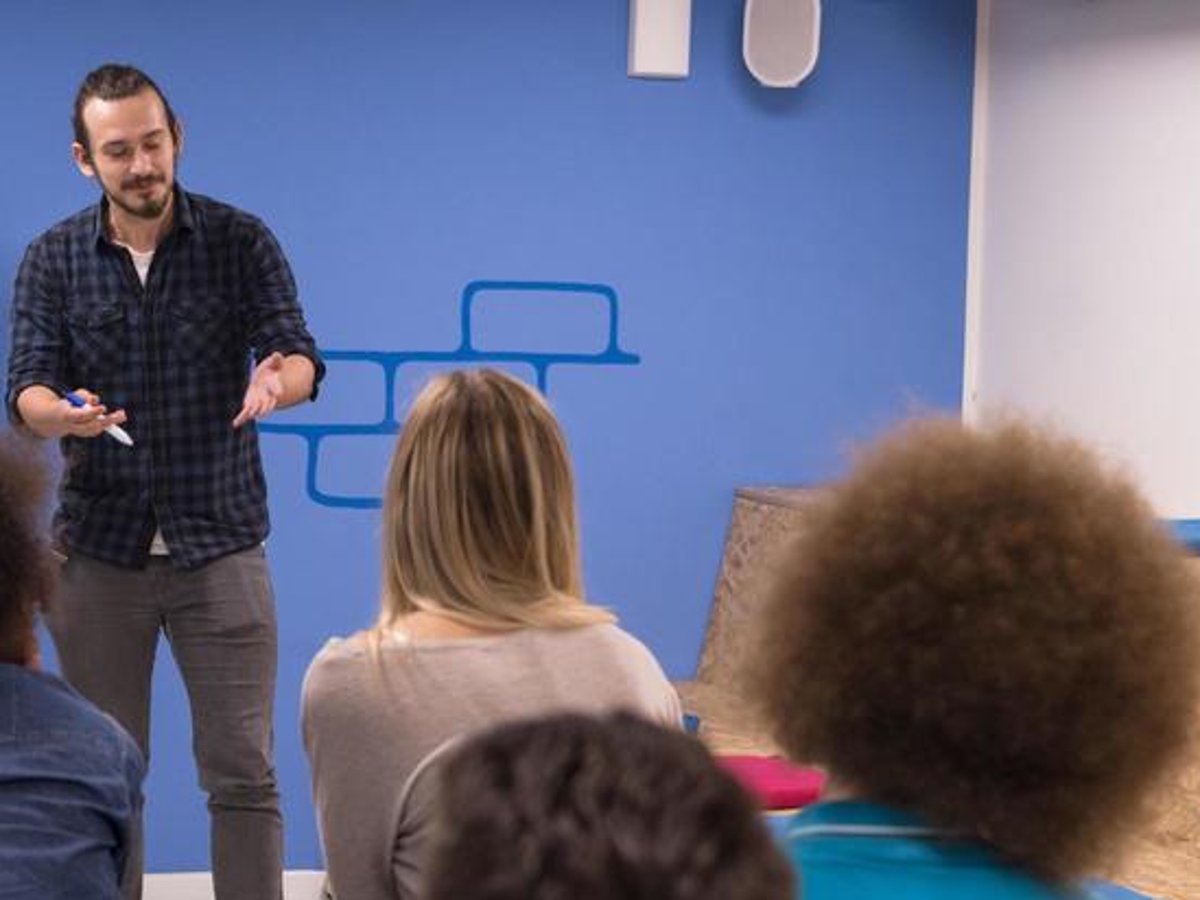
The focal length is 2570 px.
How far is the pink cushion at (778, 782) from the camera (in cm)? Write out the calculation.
Endpoints: (718, 756), (822, 793)
True size ≈ 20.5 cm
Apparent size = √((822 − 718)² + (793 − 756)²) = 110 px
Depth = focal length × true size / apparent size = 2570 × 20.5 / 110 = 479.0 cm
